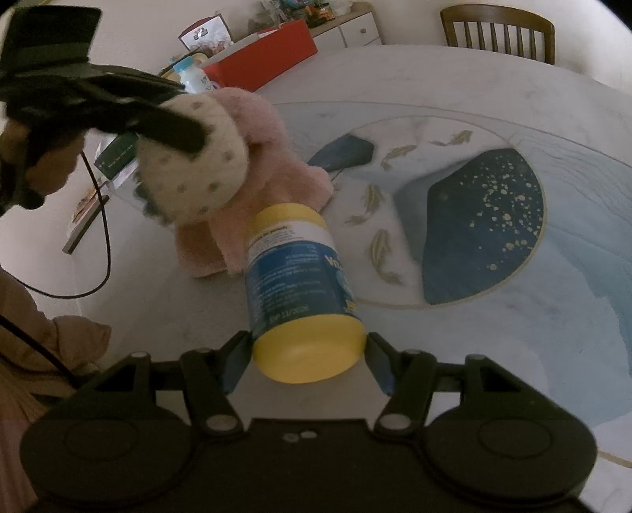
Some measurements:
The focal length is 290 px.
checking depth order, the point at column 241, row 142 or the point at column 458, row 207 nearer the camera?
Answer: The point at column 241, row 142
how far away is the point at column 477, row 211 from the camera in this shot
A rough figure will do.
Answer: 8 inches
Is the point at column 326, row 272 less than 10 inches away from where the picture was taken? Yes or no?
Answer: Yes
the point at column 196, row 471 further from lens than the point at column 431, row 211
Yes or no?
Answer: No
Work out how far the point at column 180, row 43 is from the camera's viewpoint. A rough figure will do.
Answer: 27 inches
